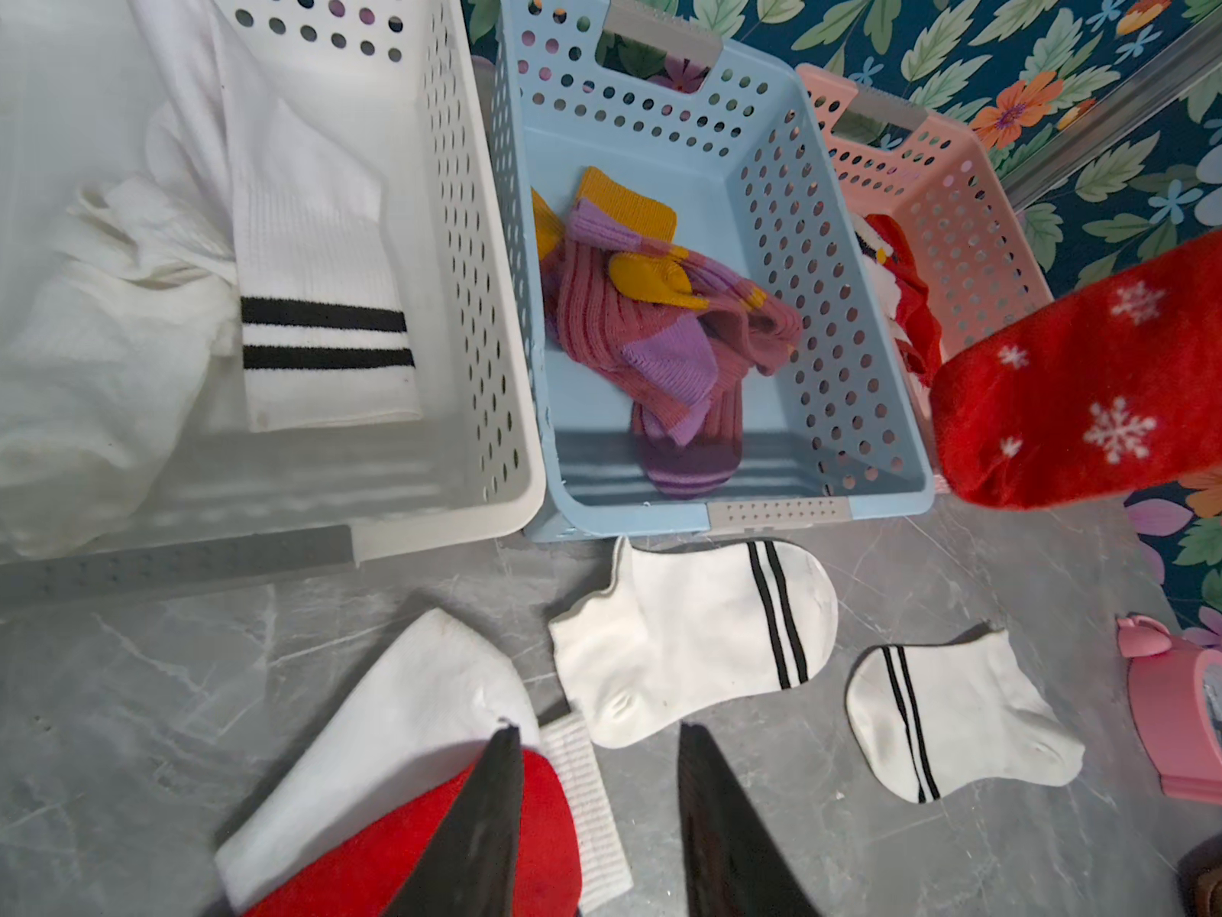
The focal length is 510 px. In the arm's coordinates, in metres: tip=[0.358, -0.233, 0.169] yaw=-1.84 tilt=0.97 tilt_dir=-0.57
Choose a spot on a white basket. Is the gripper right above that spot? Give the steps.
White basket: pixel (30, 100)
Spot straight below the gripper: (476, 733)
Offset right in the image ≈ -0.224 m
Offset up in the image ≈ 0.244 m
Image right, in the arm's axes = (cos(yaw), sin(yaw)) = (cos(-1.84), sin(-1.84)) = (-0.266, -0.964)
Image up, in the arm's axes = (-sin(yaw), cos(yaw)) = (0.964, -0.266)
Move = offset right × image right + offset up × image up = -0.224 × (-0.266, -0.964) + 0.244 × (0.964, -0.266) = (0.295, 0.151) m
Target = tip + move = (0.358, -0.233) + (0.295, 0.151) = (0.653, -0.082) m
Distance to move = √(0.295² + 0.151²) = 0.331 m
Lined up (within 0.02 m)? 0.331 ≥ 0.02, so no
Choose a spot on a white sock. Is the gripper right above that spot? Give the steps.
White sock: pixel (703, 628)
Spot straight below the gripper: (476, 733)
Offset right in the image ≈ 0.120 m
Offset up in the image ≈ 0.046 m
Image right, in the arm's axes = (cos(yaw), sin(yaw)) = (cos(-1.84), sin(-1.84)) = (-0.266, -0.964)
Image up, in the arm's axes = (-sin(yaw), cos(yaw)) = (0.964, -0.266)
Move = offset right × image right + offset up × image up = 0.120 × (-0.266, -0.964) + 0.046 × (0.964, -0.266) = (0.012, -0.128) m
Target = tip + move = (0.358, -0.233) + (0.012, -0.128) = (0.370, -0.361) m
Distance to move = √(0.012² + (-0.128)²) = 0.129 m
Lined up (within 0.02 m)? 0.129 ≥ 0.02, so no
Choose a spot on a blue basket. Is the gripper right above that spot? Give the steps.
Blue basket: pixel (722, 150)
Spot straight below the gripper: (476, 733)
Offset right in the image ≈ 0.143 m
Offset up in the image ≈ 0.370 m
Image right, in the arm's axes = (cos(yaw), sin(yaw)) = (cos(-1.84), sin(-1.84)) = (-0.266, -0.964)
Image up, in the arm's axes = (-sin(yaw), cos(yaw)) = (0.964, -0.266)
Move = offset right × image right + offset up × image up = 0.143 × (-0.266, -0.964) + 0.370 × (0.964, -0.266) = (0.319, -0.236) m
Target = tip + move = (0.358, -0.233) + (0.319, -0.236) = (0.677, -0.469) m
Distance to move = √(0.319² + (-0.236)²) = 0.397 m
Lined up (within 0.02 m)? 0.397 ≥ 0.02, so no
